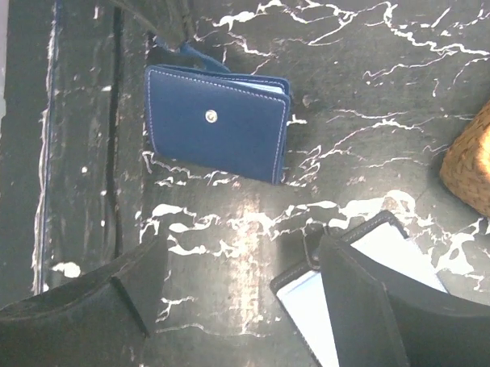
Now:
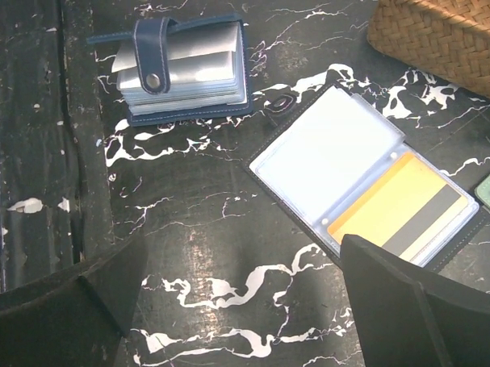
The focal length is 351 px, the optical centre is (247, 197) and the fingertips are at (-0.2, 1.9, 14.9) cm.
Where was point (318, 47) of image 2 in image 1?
[380, 167]
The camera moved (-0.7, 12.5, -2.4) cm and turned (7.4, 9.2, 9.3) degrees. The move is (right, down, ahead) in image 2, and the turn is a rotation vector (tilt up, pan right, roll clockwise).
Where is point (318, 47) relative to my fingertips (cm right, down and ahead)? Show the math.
In image 1: (380, 167)
Lens distortion: small
Without the rotation = (380, 167) rotated by (-7.4, -9.2, -9.3) degrees = (316, 197)
Shift in y = 197 - 47 = 150 px
Pixels from centre = 197 - 197 = 0 px
Depth = (focal length * move down - pixels from centre * move ahead) / shift = (351 * 12.5 - 0 * (-2.4)) / 150 = (4387.5 - 0) / 150 = 4387.5 / 150 = 29.2 cm
Right of the camera = (x - centre x) * depth / focal length = (318 - 247) * 29.2 / 351 = 5.9 cm
Down from the camera = (y - centre y) * depth / focal length = (47 - 197) * 29.2 / 351 = -12.5 cm
From the fingertips = (right, down, depth) - fingertips = (5.9, -12.5, 29.2) - (-0.2, 1.9, 14.9) = (6.1, -14.4, 14.3) cm
Between the fingers? no
